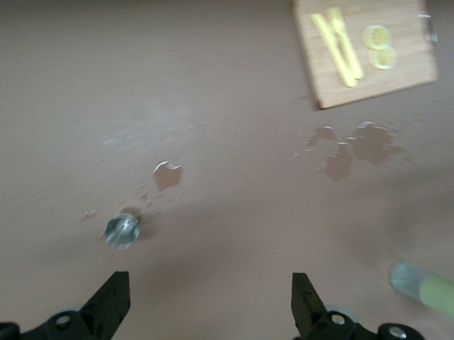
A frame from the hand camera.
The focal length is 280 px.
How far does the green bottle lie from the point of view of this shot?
57.6 centimeters
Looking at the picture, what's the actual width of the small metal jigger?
6.0 centimeters
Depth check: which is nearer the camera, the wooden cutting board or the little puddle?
The little puddle
